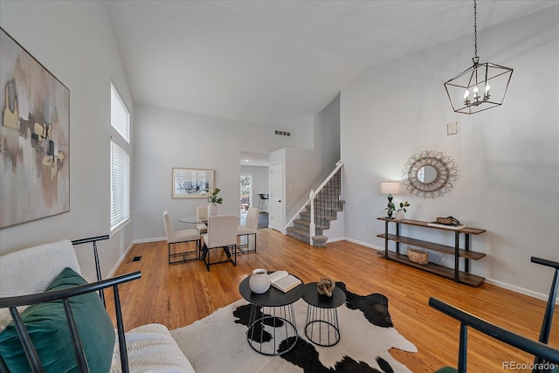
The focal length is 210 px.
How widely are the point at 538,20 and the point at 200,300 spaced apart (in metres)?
5.41

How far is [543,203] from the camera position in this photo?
2553mm

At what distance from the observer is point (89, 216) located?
7.60 feet

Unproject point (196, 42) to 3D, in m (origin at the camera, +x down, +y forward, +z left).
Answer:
(-2.39, 3.43, 1.38)

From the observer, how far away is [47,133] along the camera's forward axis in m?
1.52

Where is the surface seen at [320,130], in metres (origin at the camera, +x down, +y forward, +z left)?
(-1.82, 6.73, -1.32)

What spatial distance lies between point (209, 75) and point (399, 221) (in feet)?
15.3

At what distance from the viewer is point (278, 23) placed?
10.8 feet

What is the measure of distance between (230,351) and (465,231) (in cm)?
329

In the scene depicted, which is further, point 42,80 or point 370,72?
point 370,72

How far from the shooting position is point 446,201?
11.2 feet

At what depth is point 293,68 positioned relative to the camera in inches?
176

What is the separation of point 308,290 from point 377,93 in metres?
4.37

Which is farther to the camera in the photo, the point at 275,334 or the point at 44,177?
the point at 275,334

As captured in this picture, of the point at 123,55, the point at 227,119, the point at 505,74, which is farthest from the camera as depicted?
the point at 227,119

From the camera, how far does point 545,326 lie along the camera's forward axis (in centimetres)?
104

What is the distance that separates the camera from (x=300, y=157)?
6.30m

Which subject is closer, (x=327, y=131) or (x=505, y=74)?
(x=505, y=74)

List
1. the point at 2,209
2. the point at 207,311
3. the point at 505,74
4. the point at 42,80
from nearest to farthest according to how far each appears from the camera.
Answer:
the point at 2,209, the point at 42,80, the point at 207,311, the point at 505,74

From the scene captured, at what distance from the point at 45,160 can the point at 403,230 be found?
16.1ft

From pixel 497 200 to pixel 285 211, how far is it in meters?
4.29

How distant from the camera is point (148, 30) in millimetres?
3119

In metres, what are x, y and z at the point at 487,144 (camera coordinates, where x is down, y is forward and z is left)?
(-0.61, 2.99, -3.01)
